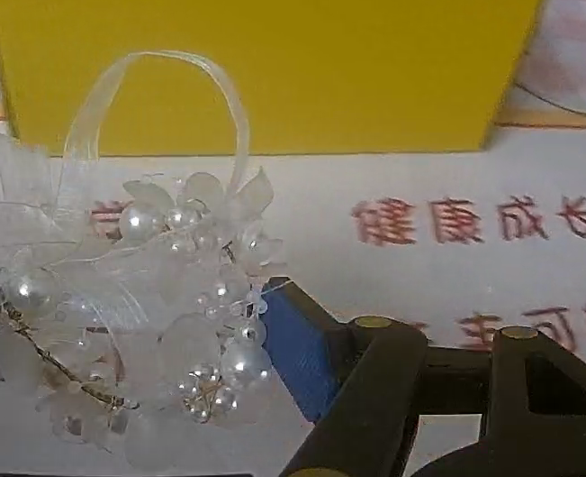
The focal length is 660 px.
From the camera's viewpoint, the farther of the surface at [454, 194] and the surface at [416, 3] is the surface at [454, 194].
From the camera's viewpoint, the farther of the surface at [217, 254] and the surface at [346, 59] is the surface at [346, 59].
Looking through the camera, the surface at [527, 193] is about 33.8 centimetres away.
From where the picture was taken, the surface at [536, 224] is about 32.7 centimetres away.
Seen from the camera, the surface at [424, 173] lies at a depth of 33.6 centimetres.
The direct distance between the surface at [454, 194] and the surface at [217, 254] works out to 21.0 centimetres.
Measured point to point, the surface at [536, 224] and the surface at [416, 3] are 13.1 centimetres apart.
